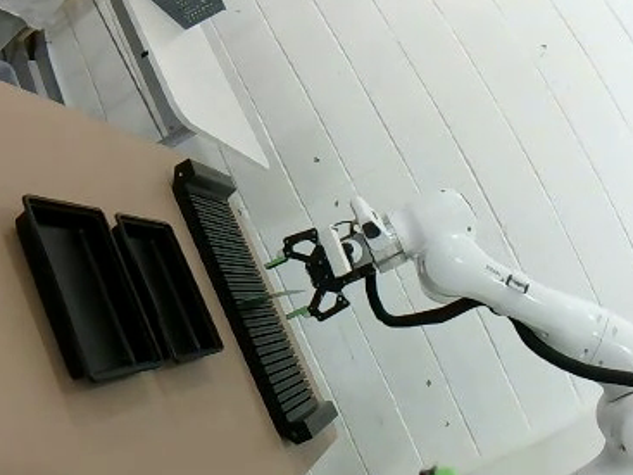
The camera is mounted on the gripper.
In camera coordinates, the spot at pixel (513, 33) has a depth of 2.1 metres.
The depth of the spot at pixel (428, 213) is 1.0 metres.
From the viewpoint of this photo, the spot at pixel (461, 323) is 2.0 metres away.
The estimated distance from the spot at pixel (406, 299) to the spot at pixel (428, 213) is 1.2 metres.
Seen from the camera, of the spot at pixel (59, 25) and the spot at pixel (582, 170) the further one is the spot at pixel (59, 25).
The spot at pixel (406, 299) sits 2.1 metres from the camera.
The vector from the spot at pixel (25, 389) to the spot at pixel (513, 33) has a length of 2.1 metres.
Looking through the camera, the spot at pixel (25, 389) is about 0.5 metres away.
